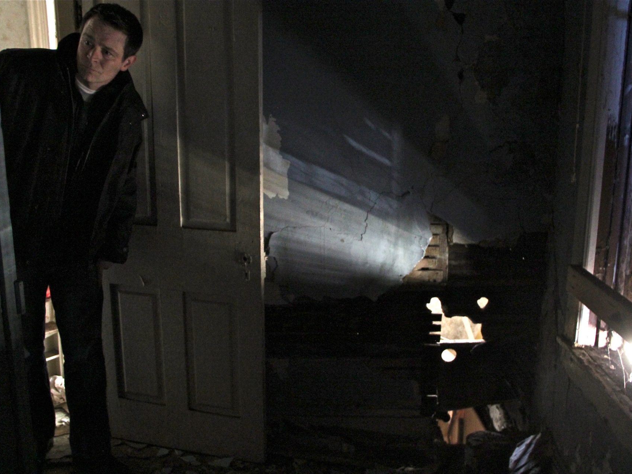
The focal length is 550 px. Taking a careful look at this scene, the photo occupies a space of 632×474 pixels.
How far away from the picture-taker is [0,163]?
1.14 meters

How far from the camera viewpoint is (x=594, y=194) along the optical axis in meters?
1.96

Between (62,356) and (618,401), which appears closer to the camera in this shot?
(618,401)

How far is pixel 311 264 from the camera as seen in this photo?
8.15 feet

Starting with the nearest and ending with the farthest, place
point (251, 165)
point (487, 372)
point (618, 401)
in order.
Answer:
point (618, 401) < point (251, 165) < point (487, 372)

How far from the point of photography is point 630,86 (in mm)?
1842

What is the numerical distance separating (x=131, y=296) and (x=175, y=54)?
102 cm

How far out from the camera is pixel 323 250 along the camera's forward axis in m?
2.47

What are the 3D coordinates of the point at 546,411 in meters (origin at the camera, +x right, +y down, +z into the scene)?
(0.98, 0.75, 2.33)

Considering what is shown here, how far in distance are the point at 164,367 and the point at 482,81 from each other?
1.84 m

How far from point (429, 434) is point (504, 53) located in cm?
178

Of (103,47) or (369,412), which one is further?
(369,412)

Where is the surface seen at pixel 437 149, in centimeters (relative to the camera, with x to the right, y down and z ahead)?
(53, -38, 238)

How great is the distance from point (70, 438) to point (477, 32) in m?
2.33

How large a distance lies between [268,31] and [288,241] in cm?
91

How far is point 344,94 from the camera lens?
2.34 meters

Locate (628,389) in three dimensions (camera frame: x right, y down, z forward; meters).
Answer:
(0.98, 0.48, 1.70)

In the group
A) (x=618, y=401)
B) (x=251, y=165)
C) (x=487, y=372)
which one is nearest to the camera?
(x=618, y=401)

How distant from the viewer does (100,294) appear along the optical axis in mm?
2175

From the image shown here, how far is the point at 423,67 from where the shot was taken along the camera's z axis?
2.32 meters

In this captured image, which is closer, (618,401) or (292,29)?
(618,401)

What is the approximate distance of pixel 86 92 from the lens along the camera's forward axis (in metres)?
1.93

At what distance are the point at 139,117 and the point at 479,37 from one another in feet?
4.65
